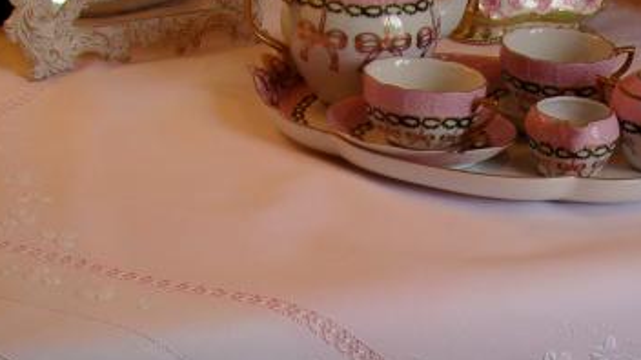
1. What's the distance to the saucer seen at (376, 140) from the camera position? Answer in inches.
approximately 52.6 inches
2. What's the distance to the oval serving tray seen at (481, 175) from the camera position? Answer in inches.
approximately 50.0 inches
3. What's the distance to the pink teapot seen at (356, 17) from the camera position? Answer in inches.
approximately 52.8 inches
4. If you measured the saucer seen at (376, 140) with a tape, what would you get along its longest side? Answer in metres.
approximately 0.143 metres
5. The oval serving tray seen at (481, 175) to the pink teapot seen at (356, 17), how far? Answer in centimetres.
approximately 18.1 centimetres
